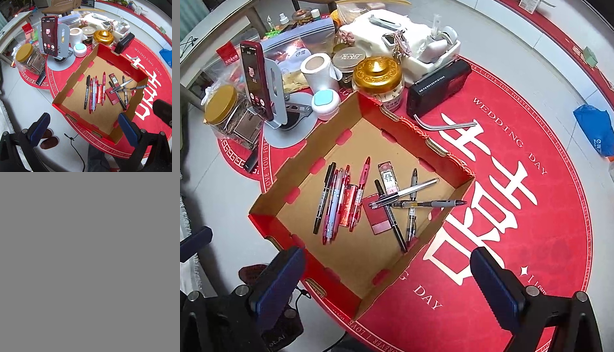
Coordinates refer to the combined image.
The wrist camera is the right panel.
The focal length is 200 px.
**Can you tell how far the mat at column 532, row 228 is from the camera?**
about 35.6 centimetres

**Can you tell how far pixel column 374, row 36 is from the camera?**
about 34.9 centimetres

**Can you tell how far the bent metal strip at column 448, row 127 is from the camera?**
about 40.3 centimetres

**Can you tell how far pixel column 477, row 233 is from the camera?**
about 35.3 centimetres

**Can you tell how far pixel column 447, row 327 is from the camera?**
about 30.3 centimetres

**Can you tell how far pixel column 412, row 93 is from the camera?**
about 33.5 centimetres

